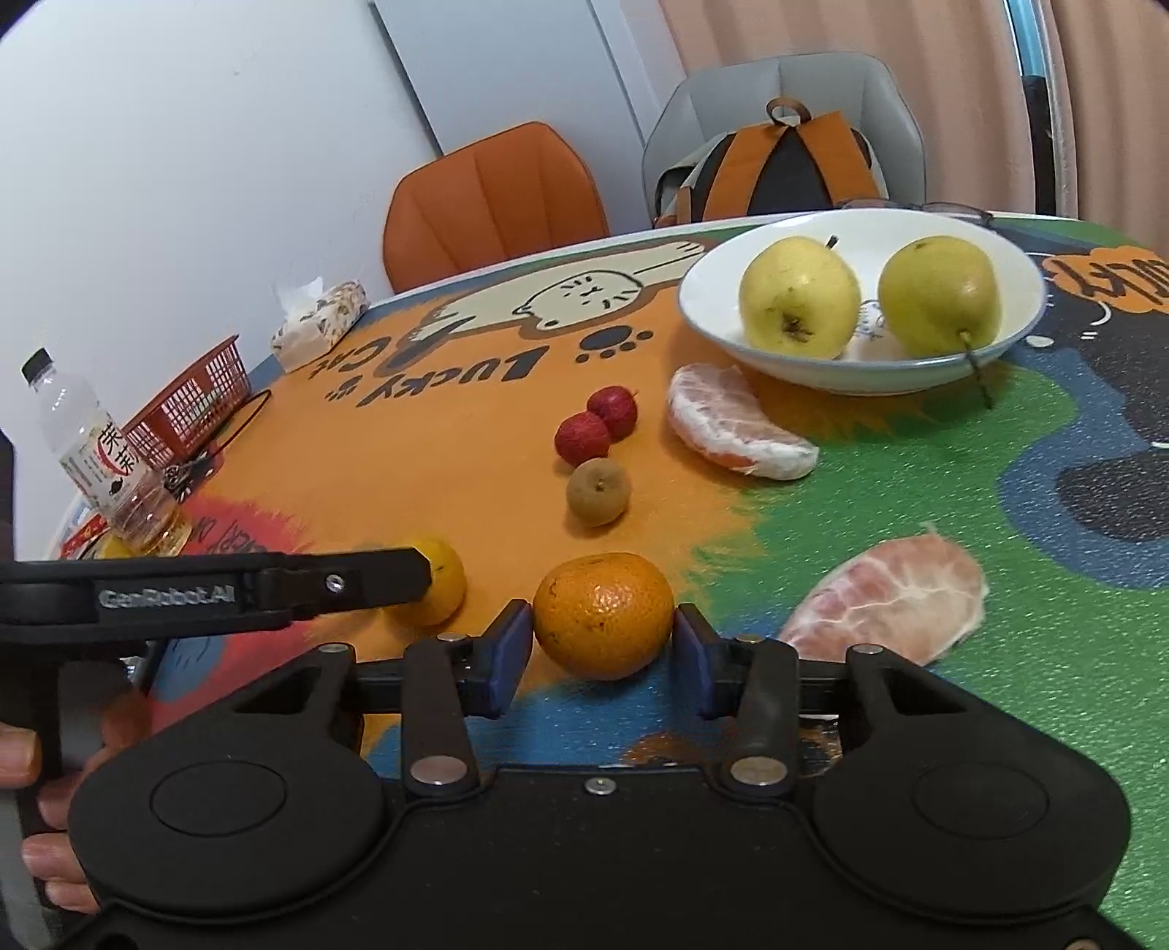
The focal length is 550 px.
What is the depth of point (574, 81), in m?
0.92
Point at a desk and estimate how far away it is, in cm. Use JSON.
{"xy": [914, 498], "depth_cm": 18.5}
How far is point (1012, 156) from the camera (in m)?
0.95
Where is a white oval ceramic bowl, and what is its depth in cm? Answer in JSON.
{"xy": [731, 256], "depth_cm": 31.9}
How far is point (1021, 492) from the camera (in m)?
0.17
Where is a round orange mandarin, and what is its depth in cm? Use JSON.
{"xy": [603, 614], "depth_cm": 13.1}
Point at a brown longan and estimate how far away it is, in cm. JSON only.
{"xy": [598, 492], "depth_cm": 21.8}
